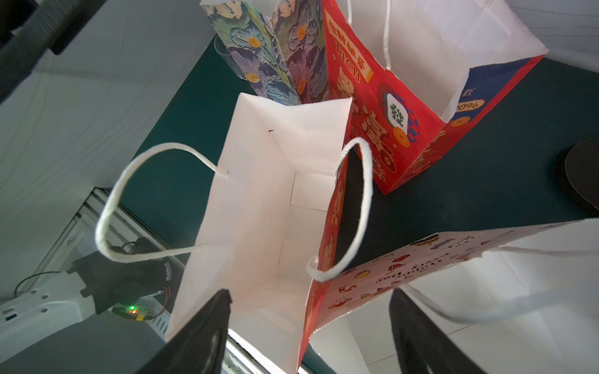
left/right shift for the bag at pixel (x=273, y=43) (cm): 4.7 left
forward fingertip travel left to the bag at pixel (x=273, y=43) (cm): 25.8
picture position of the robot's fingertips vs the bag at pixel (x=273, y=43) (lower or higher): lower
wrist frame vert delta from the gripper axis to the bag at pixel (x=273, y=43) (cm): 11.7 up
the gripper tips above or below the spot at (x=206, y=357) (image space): above
